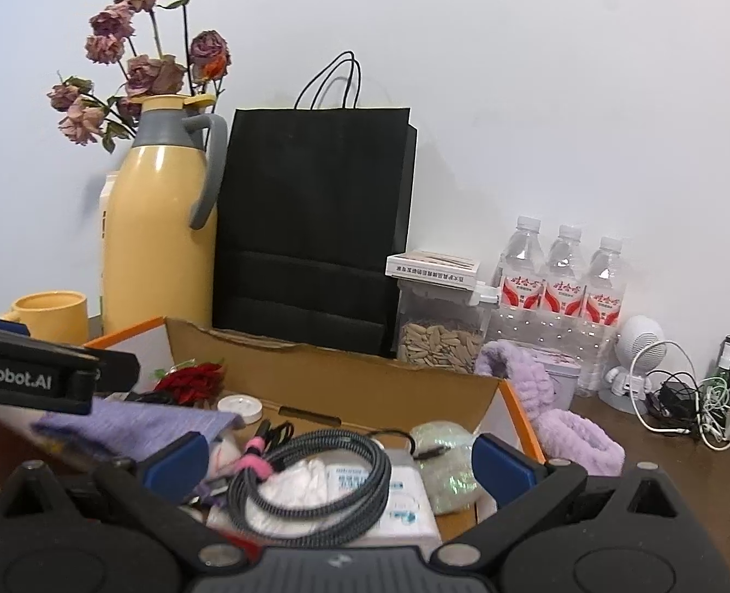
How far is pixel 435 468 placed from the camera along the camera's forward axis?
228 mm

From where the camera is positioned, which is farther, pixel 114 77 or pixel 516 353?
pixel 114 77

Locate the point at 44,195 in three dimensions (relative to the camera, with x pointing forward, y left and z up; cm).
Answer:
(76.3, 79.1, 28.1)

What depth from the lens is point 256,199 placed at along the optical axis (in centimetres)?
52.7

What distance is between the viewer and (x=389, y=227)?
1.557ft

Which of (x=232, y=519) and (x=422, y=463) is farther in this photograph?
(x=422, y=463)

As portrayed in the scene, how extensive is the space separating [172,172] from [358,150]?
0.220 m

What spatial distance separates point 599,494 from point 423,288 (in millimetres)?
384

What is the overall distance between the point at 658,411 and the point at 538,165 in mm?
396

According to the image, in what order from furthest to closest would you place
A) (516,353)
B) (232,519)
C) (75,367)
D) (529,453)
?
(516,353) → (529,453) → (232,519) → (75,367)

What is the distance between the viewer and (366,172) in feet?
1.564

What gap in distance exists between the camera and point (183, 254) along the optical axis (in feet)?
1.353

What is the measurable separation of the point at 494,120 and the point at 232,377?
492 millimetres

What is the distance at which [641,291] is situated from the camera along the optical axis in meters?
0.517

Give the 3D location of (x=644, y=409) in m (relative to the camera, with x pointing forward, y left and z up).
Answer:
(0.478, -0.416, -0.152)

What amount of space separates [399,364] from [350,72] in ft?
1.540

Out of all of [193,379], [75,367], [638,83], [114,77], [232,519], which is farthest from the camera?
[114,77]

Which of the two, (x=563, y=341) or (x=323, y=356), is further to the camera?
(x=563, y=341)

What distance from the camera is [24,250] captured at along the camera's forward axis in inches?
31.87

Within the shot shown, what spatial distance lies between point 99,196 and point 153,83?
1.362ft

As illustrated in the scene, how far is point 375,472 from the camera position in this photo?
188 millimetres

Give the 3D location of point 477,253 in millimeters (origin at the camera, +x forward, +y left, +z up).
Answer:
(573, -163, 65)

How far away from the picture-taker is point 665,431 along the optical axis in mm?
407
